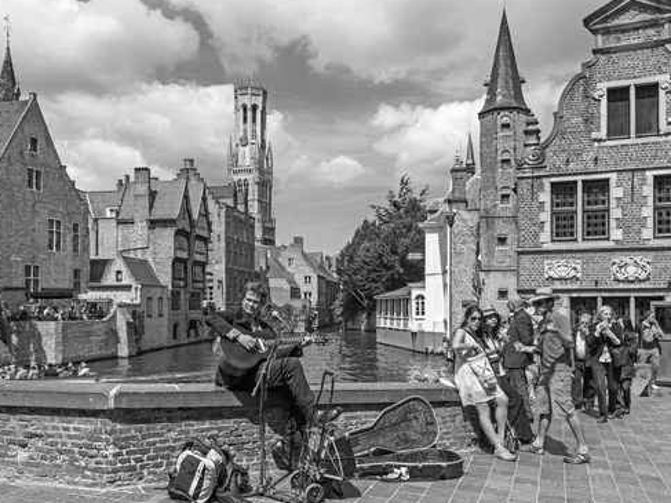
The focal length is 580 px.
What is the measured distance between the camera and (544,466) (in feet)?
21.4

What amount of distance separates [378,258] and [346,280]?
6.12m

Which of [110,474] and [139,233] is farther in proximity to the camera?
[139,233]

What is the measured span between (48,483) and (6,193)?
118ft

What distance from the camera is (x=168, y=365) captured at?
3658 centimetres

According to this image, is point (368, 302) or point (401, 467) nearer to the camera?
point (401, 467)

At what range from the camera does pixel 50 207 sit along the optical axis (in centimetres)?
3994

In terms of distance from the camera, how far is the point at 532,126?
67.1ft

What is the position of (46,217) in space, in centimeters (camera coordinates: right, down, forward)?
(-1926, -229, 3956)

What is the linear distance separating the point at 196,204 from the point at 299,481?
1988 inches

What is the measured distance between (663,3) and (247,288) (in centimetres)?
1897

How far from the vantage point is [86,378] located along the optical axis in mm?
24271

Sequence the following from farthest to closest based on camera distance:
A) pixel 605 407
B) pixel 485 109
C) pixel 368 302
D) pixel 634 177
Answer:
pixel 368 302 > pixel 485 109 > pixel 634 177 > pixel 605 407

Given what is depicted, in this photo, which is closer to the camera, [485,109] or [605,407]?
[605,407]

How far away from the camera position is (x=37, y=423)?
596 centimetres

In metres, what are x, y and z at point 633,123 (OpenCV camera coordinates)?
(9.87, -4.25, 18.90)

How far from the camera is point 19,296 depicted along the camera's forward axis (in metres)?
36.9

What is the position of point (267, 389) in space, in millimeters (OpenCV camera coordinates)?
(-693, 1422, 6004)

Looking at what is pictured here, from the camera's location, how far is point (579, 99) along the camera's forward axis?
19.4 m

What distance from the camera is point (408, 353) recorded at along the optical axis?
4015 cm

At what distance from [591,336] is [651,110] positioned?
1244cm

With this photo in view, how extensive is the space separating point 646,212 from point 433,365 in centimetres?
1720

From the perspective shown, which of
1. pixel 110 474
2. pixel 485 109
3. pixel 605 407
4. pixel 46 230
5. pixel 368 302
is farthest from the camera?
pixel 368 302
